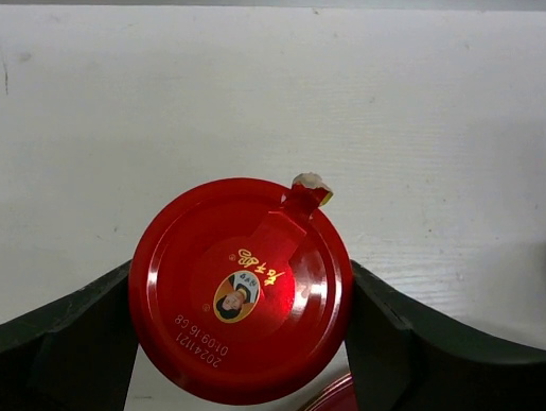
Q: Camera-to-point at (x=320, y=283) range, in cm?
A: 11.9 centimetres
Q: Estimate the distance from the camera to the point at (x=217, y=361). Give it in cm.
A: 10.7 centimetres
Q: Depth check: which is nearer the camera, the point at (x=95, y=228) or the point at (x=474, y=339)?
A: the point at (x=474, y=339)
Q: What is the distance between the camera and the point at (x=469, y=233), in cm?
A: 27.5 centimetres
Q: please estimate depth for the point at (x=155, y=396)
Give it in cm.
A: 22.6 centimetres
Q: Find the distance between the point at (x=109, y=269) and the camera. Give it in cm.
A: 24.6 centimetres
Q: Estimate how far the point at (x=469, y=233) lies from the point at (x=474, y=339) in the physical scene. Give it in cm.
A: 21.8 centimetres
Q: Now find how far the point at (x=155, y=396) is from the point at (x=217, y=361). Give it in cm.
A: 14.6 centimetres
